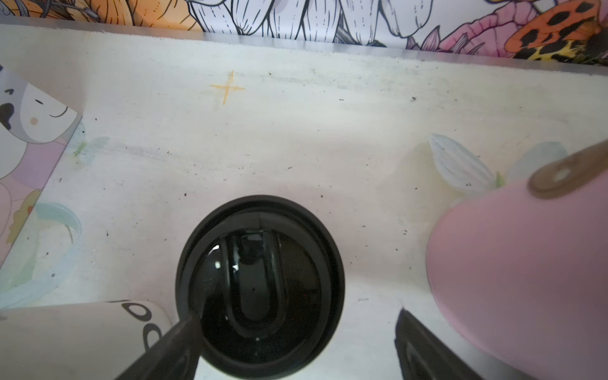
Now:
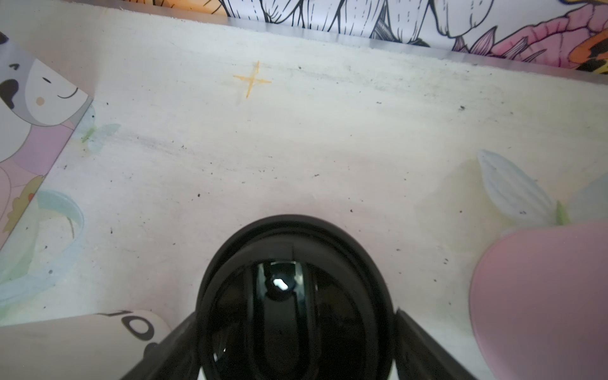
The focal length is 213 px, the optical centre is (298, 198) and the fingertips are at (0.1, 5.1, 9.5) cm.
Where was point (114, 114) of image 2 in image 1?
[102, 128]
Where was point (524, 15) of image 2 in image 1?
[460, 14]
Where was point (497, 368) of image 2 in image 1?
[452, 318]
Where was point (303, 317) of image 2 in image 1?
[271, 275]
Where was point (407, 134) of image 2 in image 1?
[367, 125]
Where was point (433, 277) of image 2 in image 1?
[395, 246]
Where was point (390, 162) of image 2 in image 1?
[353, 151]
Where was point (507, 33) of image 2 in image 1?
[449, 31]
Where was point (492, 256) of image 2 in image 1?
[442, 223]
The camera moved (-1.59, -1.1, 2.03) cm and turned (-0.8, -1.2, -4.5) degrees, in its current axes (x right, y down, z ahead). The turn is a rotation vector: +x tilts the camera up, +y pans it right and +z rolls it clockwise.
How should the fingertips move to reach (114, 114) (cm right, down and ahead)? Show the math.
Match in image 1: (102, 128)
Lens distortion: small
With the camera's turn undone = (102, 128) rotated by (0.8, 1.2, 4.5) degrees = (115, 111)
Disparity in y = 111 - 114 = -3 px, too small to triangulate
Depth ~ 19.7 cm
Right of the camera ~ -17.1 cm
Down from the camera ~ -7.3 cm
Offset = (right, down, depth) - fingertips = (-17.1, -7.3, 19.7) - (0.1, 5.1, 9.5) = (-17.2, -12.4, 10.2) cm
Between the fingers? no
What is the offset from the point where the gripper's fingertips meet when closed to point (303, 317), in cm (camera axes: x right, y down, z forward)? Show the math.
Match in image 1: (271, 275)
Lens distortion: small
With the camera's turn undone = (271, 275) rotated by (0.8, 1.2, 4.5) degrees = (270, 269)
Disparity in y = 269 - 317 = -48 px
Pixels from centre = 269 - 198 = 71 px
Depth = (focal length * move down - pixels from centre * move ahead) / disparity = (213 * (-1.1) - 71 * 2.03) / (-48) = (-234.3 - 144.13) / (-48) = -378.43 / (-48) = 7.9 cm
Right of the camera ~ 0.2 cm
Down from the camera ~ 4.1 cm
Offset = (right, down, depth) - fingertips = (0.2, 4.1, 7.9) - (0.1, 5.1, 9.5) = (0.1, -1.0, -1.6) cm
Between the fingers? maybe
